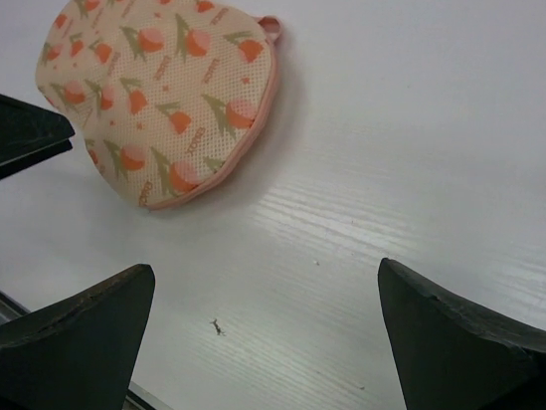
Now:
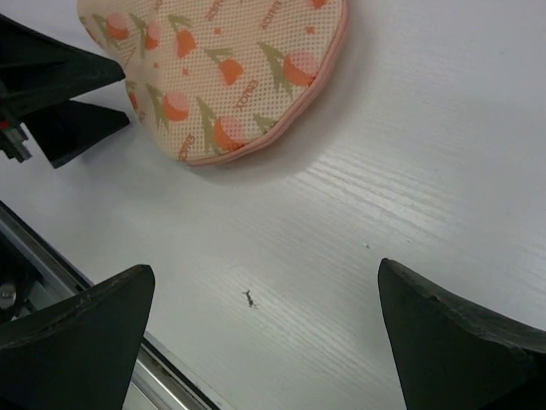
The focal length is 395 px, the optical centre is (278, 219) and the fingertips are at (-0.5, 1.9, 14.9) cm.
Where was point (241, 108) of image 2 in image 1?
[192, 153]
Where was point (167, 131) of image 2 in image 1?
[126, 180]
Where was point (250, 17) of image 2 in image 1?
[193, 74]
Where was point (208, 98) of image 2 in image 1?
[161, 147]
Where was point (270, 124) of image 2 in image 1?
[219, 165]
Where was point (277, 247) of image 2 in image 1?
[238, 275]
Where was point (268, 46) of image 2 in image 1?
[210, 97]
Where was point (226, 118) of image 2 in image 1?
[179, 163]
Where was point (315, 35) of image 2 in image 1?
[250, 84]
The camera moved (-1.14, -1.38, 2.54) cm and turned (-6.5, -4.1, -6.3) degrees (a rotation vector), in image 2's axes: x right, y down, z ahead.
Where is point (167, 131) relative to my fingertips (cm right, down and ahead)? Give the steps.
Match in image 1: (126, 180)
Lens distortion: small
With the camera's turn undone = (126, 180) rotated by (6.5, 4.1, 6.3) degrees = (163, 121)
Parallax in y = 121 − 131 = -10 px
Pixels from centre = 121 − 219 = -98 px
Depth = (focal length × move down − pixels from centre × move ahead) / parallax = (395 × (-1.38) − (-98) × 2.54) / (-10) = (-545.1 − (-248.92)) / (-10) = -296.18 / (-10) = 29.6 cm
Right of the camera = (x − centre x) × depth / focal length = (167 − 278) × 29.6 / 395 = -8.3 cm
Down from the camera = (y − centre y) × depth / focal length = (131 − 219) × 29.6 / 395 = -6.6 cm
From the fingertips = (right, down, depth) − fingertips = (-8.3, -6.6, 29.6) − (-0.5, 1.9, 14.9) = (-7.8, -8.5, 14.7) cm
Would the fingertips close on that exact spot? no
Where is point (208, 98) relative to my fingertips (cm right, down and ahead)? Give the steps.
Match in image 1: (161, 147)
Lens distortion: small
With the camera's turn undone = (161, 147) rotated by (6.5, 4.1, 6.3) degrees = (199, 90)
Parallax in x = 199 − 208 = -9 px, too small to triangulate
Estimated depth ≈ 28.2 cm
Right of the camera = (x − centre x) × depth / focal length = (208 − 278) × 28.2 / 395 = -5.0 cm
Down from the camera = (y − centre y) × depth / focal length = (98 − 219) × 28.2 / 395 = -8.6 cm
From the fingertips = (right, down, depth) − fingertips = (-5.0, -8.6, 28.2) − (-0.5, 1.9, 14.9) = (-4.5, -10.5, 13.3) cm
Would the fingertips close on that exact spot? no
